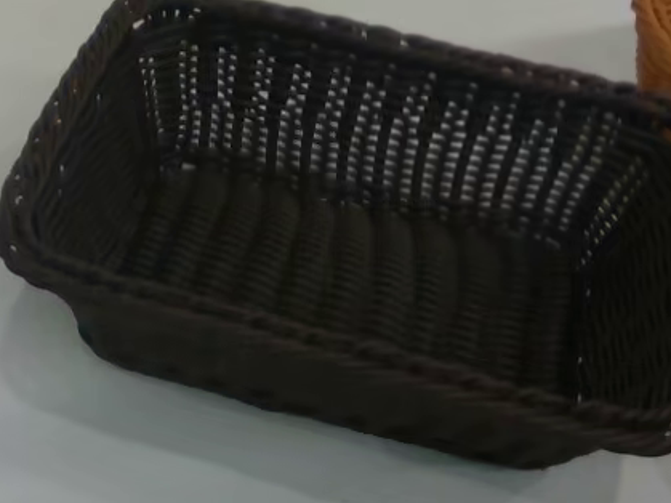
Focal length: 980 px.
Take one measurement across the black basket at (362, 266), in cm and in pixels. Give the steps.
Actual size ~ 19.2 cm
Opposite edges: (331, 422), (419, 38)
Apparent size = sqrt((419 - 331)**2 + (422 - 38)**2) = 394 px
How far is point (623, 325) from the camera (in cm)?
47.2
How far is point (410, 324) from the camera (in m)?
0.51
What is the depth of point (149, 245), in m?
0.54
